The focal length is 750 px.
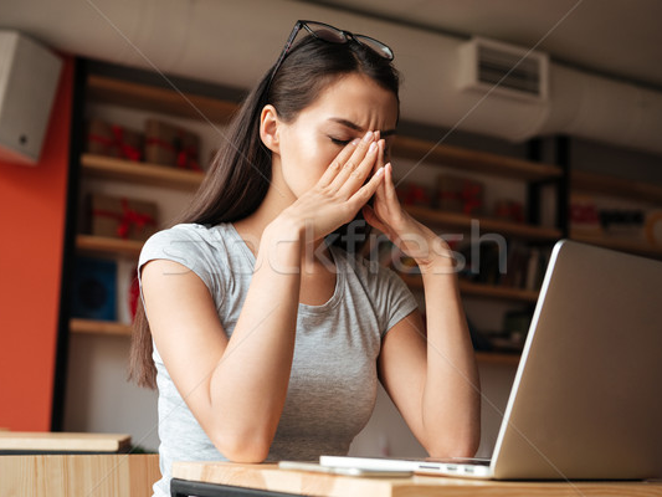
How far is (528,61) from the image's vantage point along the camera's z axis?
397cm

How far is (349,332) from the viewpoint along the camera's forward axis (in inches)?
50.5

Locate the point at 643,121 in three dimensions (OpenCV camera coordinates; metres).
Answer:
(1.83, -0.74, 4.35)

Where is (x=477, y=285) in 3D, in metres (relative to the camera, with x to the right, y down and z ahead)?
(0.82, 0.21, 4.18)

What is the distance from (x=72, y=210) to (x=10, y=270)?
14.3 inches

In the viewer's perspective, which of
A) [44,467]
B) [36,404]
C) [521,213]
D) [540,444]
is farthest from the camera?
[521,213]

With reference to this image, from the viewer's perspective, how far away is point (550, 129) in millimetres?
4202

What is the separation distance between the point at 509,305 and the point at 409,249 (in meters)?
3.44

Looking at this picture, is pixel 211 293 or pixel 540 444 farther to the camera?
pixel 211 293

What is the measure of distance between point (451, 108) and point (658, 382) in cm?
311

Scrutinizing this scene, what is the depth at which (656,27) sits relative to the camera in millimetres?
3925

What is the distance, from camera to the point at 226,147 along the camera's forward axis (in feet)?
4.70

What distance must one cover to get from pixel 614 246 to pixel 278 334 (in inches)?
162

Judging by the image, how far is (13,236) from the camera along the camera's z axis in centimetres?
319

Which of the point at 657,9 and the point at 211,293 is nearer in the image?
the point at 211,293

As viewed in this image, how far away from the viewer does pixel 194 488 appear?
31.2 inches

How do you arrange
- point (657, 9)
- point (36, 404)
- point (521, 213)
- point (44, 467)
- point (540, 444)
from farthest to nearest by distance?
point (521, 213) > point (657, 9) > point (36, 404) > point (44, 467) > point (540, 444)

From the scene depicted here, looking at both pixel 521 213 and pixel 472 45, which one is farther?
pixel 521 213

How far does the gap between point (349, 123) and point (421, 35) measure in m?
2.67

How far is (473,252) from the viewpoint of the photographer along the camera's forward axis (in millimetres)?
4301

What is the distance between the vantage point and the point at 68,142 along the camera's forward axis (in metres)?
3.32

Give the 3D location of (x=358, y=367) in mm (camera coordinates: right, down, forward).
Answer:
(46, 199, 1250)

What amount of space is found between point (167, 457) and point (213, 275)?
0.94 ft
